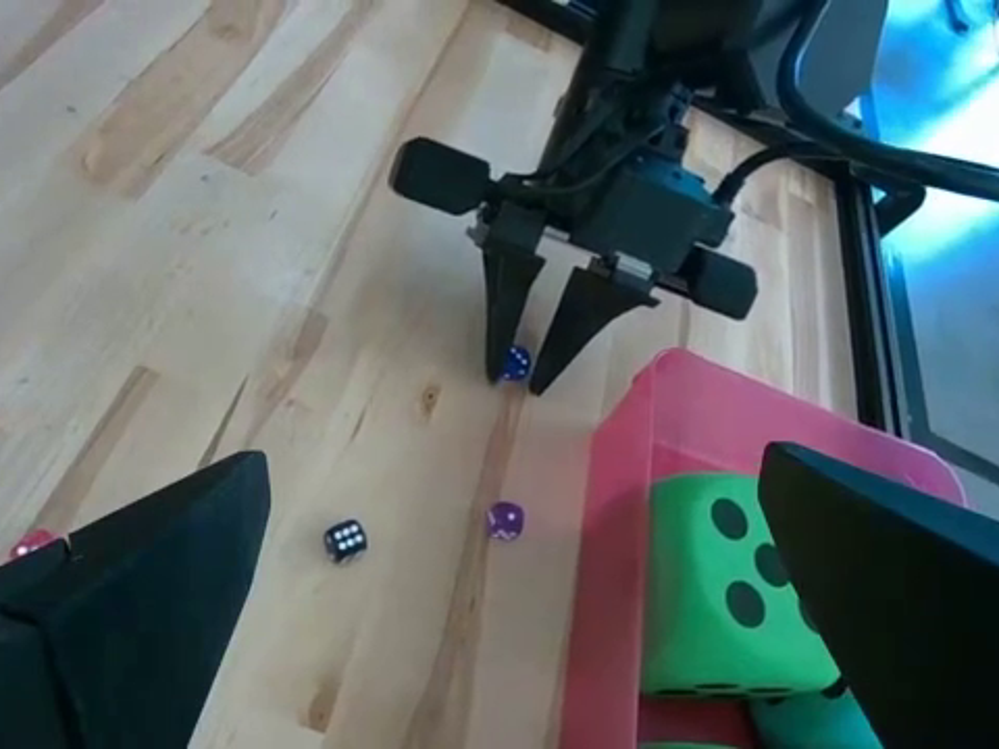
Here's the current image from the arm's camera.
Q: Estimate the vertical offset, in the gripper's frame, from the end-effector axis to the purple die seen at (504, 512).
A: The gripper should go 11.3 cm down.
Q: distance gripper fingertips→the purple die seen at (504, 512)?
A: I estimate 20.7 cm.
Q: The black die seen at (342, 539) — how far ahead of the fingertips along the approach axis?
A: 14.0 cm forward.
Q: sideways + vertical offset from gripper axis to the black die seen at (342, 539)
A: Shift 6.1 cm left and 10.5 cm down.
